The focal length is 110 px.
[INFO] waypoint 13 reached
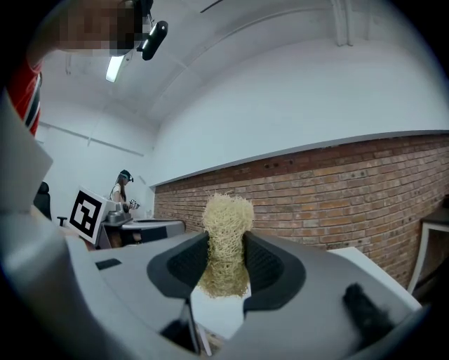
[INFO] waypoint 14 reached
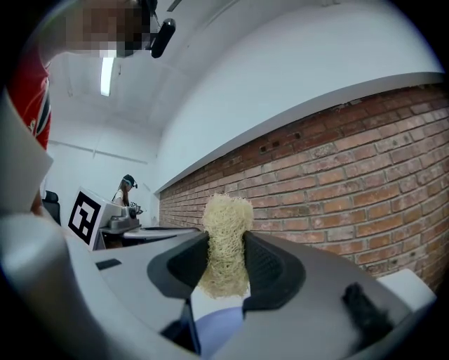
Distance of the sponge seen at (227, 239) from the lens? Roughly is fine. 10 cm
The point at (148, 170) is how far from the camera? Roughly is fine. 215 cm
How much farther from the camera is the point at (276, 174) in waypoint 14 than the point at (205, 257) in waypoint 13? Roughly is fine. 41 cm
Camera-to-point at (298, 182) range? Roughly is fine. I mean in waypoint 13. 71 cm
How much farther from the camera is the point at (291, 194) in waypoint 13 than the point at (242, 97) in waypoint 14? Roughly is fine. 14 cm
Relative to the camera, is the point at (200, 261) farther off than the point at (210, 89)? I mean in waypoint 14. no
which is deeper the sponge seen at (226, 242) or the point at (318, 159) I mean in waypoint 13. the point at (318, 159)
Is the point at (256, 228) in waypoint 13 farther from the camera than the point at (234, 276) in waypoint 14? yes
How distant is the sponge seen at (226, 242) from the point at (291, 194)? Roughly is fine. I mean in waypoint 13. 80 cm
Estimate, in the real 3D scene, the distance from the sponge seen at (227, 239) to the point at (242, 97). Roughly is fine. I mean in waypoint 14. 77 cm
